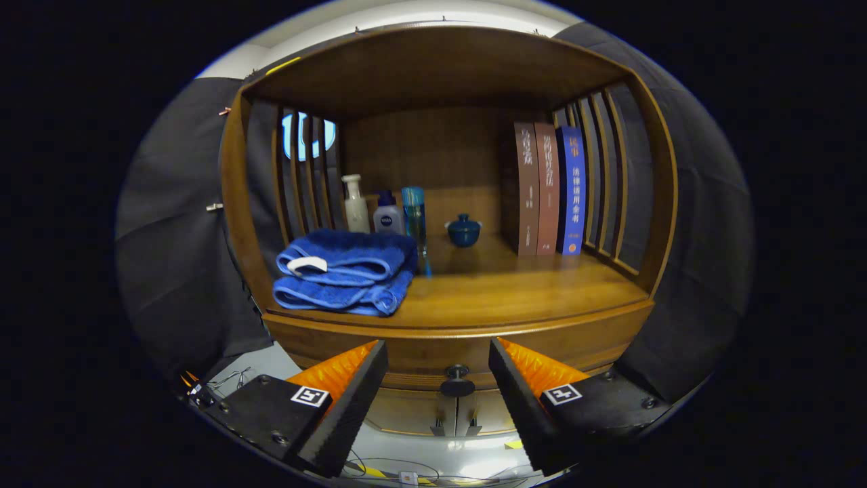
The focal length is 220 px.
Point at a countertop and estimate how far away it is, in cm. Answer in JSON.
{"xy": [515, 288], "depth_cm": 27.7}
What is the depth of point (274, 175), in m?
0.26
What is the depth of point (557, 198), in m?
0.33
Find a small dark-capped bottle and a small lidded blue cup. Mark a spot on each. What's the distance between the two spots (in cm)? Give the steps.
Small dark-capped bottle: pixel (388, 213), depth ≈ 42.4 cm
Small lidded blue cup: pixel (464, 230), depth ≈ 41.5 cm
Gap across the image ≈ 15.3 cm
Depth gap = 42.4 - 41.5 = 0.9 cm
Distance = √(gap across the image² + depth gap²) = √(15.3² + 0.9²) = 15.3 cm
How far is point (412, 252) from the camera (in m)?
0.35
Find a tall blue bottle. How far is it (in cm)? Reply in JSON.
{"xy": [414, 227], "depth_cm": 40.5}
